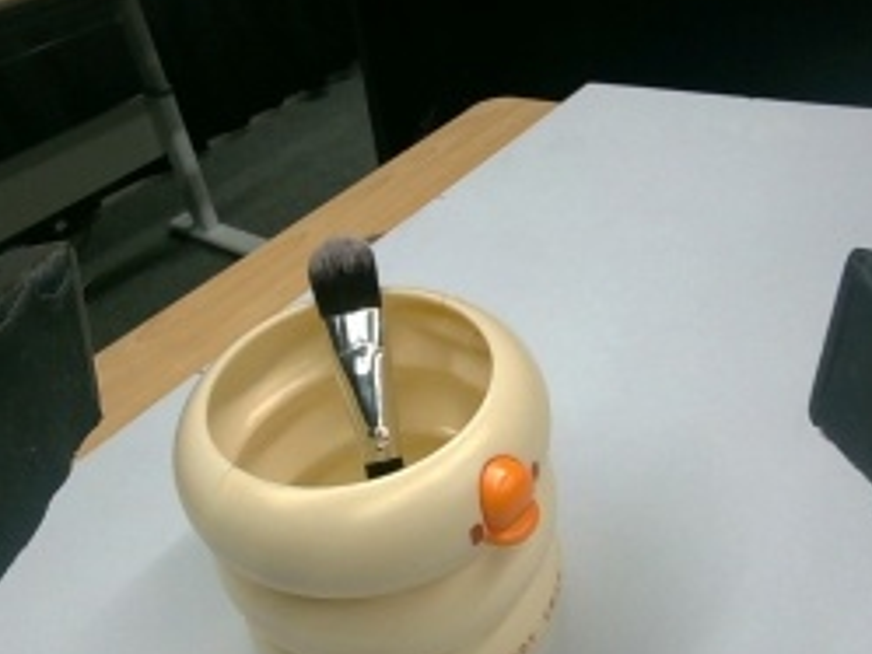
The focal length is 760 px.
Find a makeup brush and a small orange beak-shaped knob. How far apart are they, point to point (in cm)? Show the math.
Makeup brush: pixel (344, 271), depth ≈ 22.6 cm
Small orange beak-shaped knob: pixel (509, 508), depth ≈ 17.5 cm
Difference in the image plane ≈ 7.1 cm
Depth difference = 22.6 - 17.5 = 5.1 cm
Straight-line distance = √(difference in the image plane² + depth difference²) = √(7.1² + 5.1²) = 8.7 cm
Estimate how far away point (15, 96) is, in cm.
158.6
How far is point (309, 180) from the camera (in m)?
2.108
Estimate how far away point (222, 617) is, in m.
0.267
